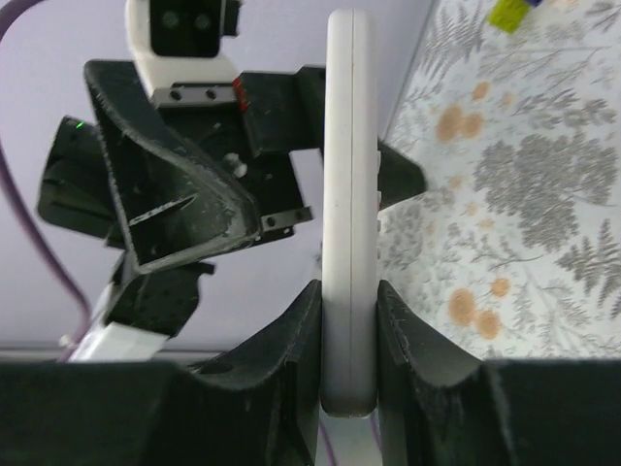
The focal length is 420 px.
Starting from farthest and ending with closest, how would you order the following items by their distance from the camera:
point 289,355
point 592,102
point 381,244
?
point 381,244 > point 592,102 > point 289,355

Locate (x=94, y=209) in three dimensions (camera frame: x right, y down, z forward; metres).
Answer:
(-0.139, -0.015, 0.286)

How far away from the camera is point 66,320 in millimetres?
705

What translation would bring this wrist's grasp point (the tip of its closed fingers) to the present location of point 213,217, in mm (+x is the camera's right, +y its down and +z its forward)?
(-51, -26, 17)

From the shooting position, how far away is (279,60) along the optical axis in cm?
62.1

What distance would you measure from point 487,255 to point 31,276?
0.642 meters

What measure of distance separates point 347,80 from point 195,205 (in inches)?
3.22

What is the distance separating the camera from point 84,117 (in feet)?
1.918

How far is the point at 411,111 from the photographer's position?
573mm

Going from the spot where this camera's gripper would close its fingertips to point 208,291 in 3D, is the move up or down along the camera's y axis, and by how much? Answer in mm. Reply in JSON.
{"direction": "down", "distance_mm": 83}

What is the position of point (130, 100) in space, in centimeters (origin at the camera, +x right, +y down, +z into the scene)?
(-8.0, -5.9, 19.7)

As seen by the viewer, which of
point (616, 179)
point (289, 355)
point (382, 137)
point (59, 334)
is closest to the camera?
point (289, 355)

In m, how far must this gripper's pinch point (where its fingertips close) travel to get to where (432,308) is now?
0.355

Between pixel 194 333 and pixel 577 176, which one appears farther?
pixel 194 333

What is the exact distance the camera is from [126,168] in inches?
7.96

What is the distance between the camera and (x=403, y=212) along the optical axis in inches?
21.92

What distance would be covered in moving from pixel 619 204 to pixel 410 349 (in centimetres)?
30.5

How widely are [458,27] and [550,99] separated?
0.641 ft

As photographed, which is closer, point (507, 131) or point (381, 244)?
point (507, 131)

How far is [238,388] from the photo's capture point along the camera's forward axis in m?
0.042

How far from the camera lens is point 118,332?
0.339 meters

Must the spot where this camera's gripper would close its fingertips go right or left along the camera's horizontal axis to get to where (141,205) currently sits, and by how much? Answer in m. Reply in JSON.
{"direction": "left", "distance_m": 0.092}

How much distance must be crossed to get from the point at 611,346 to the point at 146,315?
13.73 inches

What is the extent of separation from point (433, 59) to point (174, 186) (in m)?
0.466

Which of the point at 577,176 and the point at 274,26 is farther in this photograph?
the point at 274,26

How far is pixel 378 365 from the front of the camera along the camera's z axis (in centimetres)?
11.3

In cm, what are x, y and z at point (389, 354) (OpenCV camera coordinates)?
(1.7, 2.5, 8.6)
